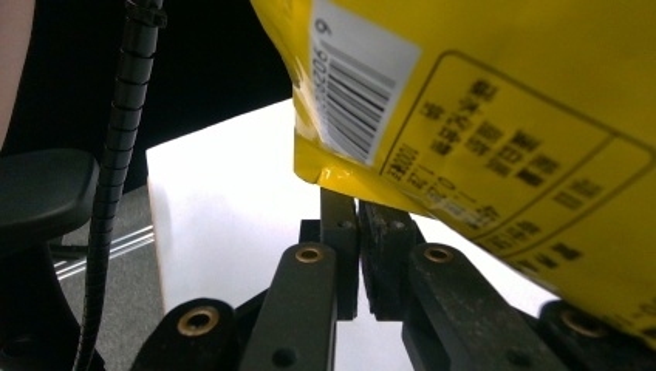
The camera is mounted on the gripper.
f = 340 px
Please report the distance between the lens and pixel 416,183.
Approx. 64 millimeters
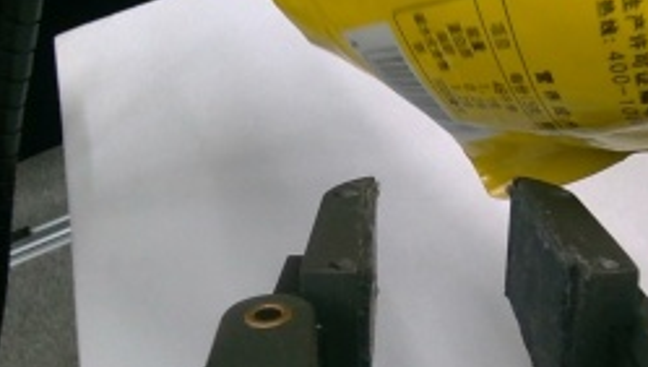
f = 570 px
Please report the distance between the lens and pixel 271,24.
Approx. 316 millimeters
